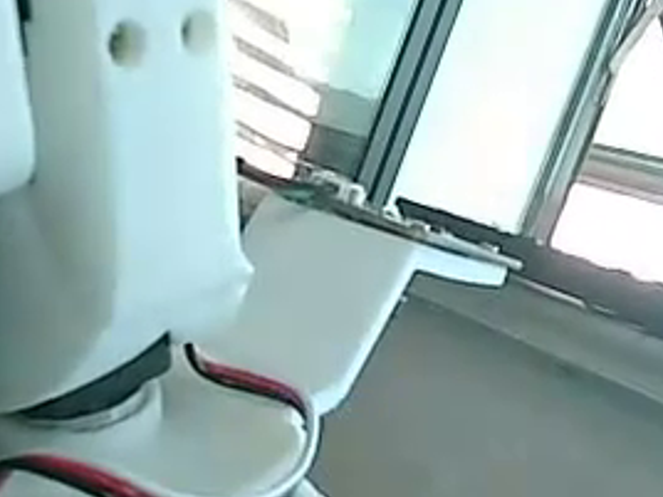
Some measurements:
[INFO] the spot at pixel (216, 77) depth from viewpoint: 13.8cm
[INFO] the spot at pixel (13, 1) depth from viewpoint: 12.3cm
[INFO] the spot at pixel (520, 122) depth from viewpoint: 70.3cm
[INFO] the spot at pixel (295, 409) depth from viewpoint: 17.5cm
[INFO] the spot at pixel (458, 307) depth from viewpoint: 62.1cm
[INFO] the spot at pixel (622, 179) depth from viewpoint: 112.8cm
